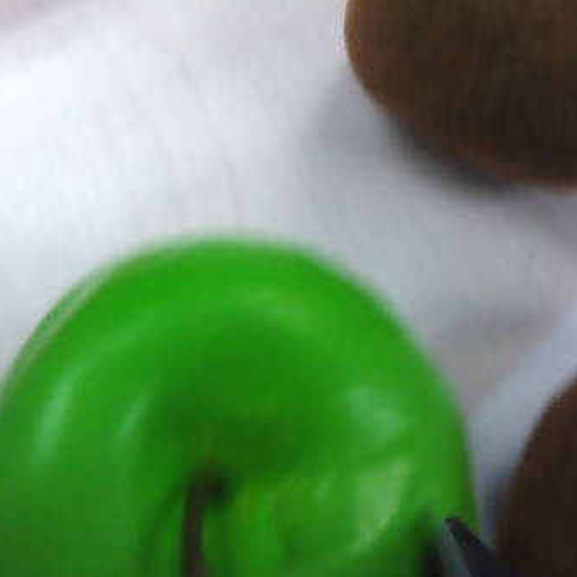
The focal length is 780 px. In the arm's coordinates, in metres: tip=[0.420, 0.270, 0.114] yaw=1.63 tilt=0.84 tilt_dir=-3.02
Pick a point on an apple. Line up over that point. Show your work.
Apple: at (223, 446)
Going straight down, the gripper lands at: (138, 528)
Offset right in the image: about 0.011 m
Offset up in the image: about 0.010 m
Image right, in the arm's axes = (cos(yaw), sin(yaw)) = (cos(1.63), sin(1.63)) = (-0.059, 0.998)
Image up, in the arm's axes = (-sin(yaw), cos(yaw)) = (-0.998, -0.059)
Move = offset right * image right + offset up * image up = 0.011 * (-0.059, 0.998) + 0.010 * (-0.998, -0.059) = (-0.011, 0.010) m
Goal = tip + move = (0.420, 0.270) + (-0.011, 0.010) = (0.409, 0.280) m
Length of the move = sqrt((-0.011)^2 + 0.010^2) = 0.015 m
Lined up before moving (within 0.02 m)? 0.015 < 0.02, so yes
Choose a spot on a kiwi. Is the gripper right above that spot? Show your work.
Kiwi: at (545, 16)
Going straight down, the gripper lands at: (138, 528)
Offset right in the image: about 0.064 m
Offset up in the image: about 0.082 m
Image right, in the arm's axes = (cos(yaw), sin(yaw)) = (cos(1.63), sin(1.63)) = (-0.059, 0.998)
Image up, in the arm's axes = (-sin(yaw), cos(yaw)) = (-0.998, -0.059)
Move = offset right * image right + offset up * image up = 0.064 * (-0.059, 0.998) + 0.082 * (-0.998, -0.059) = (-0.086, 0.059) m
Goal = tip + move = (0.420, 0.270) + (-0.086, 0.059) = (0.334, 0.329) m
Length of the move = sqrt((-0.086)^2 + 0.059^2) = 0.104 m
Lined up (within 0.02 m)? 0.104 >= 0.02, so no
